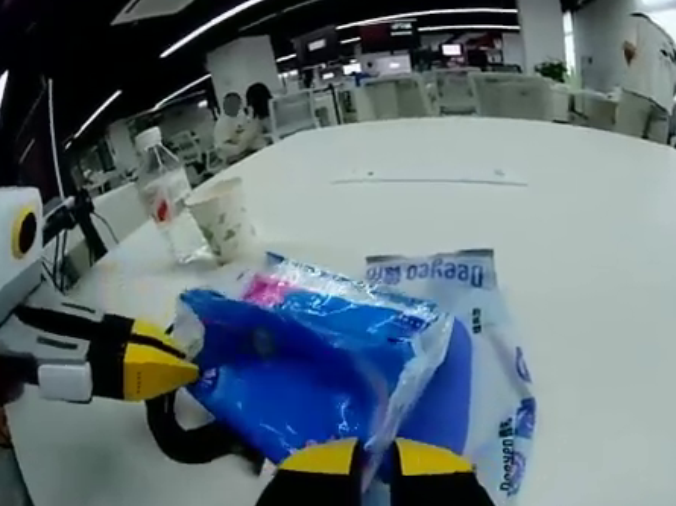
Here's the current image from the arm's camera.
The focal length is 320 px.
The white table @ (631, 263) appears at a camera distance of 20.5 cm.
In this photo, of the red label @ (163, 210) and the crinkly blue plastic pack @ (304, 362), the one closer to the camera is the crinkly blue plastic pack.
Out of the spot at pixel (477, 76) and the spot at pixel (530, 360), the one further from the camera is the spot at pixel (477, 76).
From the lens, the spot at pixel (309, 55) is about 318.9 cm away.
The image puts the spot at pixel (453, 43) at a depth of 481.2 cm.
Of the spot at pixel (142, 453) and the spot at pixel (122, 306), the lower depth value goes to the spot at pixel (142, 453).
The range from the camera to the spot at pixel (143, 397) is 14.0 cm.
